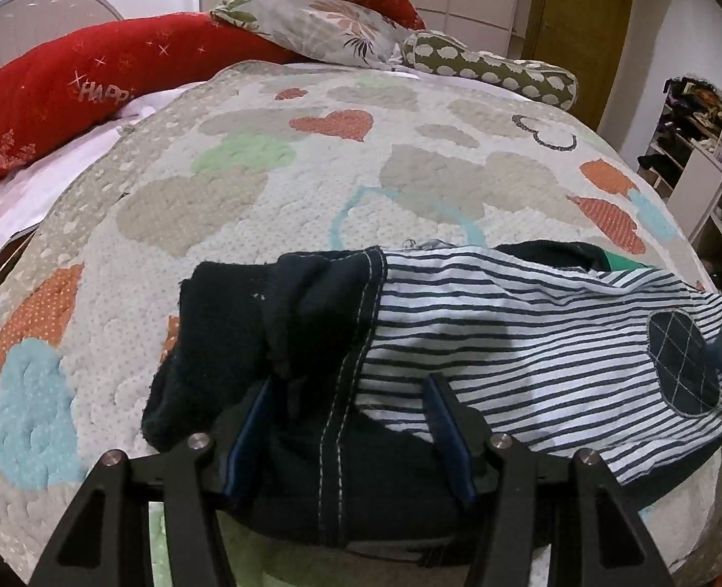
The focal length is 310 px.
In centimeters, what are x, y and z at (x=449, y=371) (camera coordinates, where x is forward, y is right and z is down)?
(12.2, 3.7, 3.2)

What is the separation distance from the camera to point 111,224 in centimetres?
18.3

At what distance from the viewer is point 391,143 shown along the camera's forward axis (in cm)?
27.2

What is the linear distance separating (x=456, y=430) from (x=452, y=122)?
0.36 m

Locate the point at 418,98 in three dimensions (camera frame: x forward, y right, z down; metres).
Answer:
(0.378, 0.084, -0.275)

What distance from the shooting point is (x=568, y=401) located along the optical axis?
0.11 m

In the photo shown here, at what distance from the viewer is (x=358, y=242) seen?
17.7 centimetres

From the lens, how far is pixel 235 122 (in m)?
0.30

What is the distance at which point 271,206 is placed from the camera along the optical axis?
0.20 meters

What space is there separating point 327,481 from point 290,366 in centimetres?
4.3

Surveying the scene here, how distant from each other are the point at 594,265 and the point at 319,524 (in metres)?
0.19

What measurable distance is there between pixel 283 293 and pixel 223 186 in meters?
0.15

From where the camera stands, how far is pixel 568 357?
0.12 metres

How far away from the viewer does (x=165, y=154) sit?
9.95 inches

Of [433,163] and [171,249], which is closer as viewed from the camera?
[171,249]

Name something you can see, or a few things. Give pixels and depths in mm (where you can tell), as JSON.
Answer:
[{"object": "wooden door", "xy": [583, 21]}, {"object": "quilted bed cover", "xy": [262, 194], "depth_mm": 205}, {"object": "floral pillow", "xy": [313, 26]}, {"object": "spotted bolster", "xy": [496, 67], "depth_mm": 502}]

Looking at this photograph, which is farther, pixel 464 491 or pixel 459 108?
pixel 459 108

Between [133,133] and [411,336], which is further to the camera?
[133,133]
